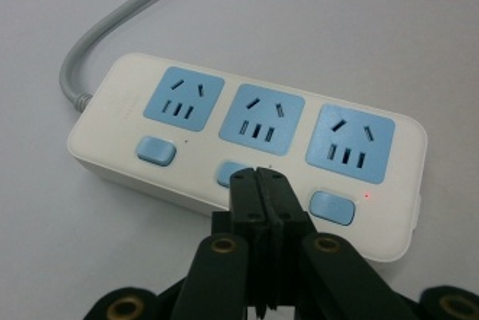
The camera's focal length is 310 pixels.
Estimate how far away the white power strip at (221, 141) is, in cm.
14.8
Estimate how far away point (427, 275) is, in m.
0.142
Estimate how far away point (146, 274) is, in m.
0.156
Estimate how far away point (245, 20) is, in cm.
21.8
